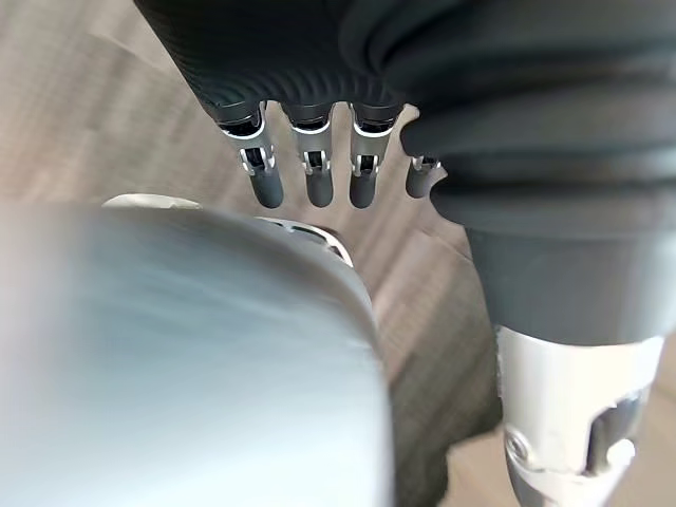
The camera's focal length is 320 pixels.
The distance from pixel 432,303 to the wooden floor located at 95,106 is 69.3 cm.
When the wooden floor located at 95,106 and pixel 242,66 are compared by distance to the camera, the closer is pixel 242,66.
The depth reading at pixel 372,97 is 8.3 cm.
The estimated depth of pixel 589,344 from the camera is 5.5 cm.
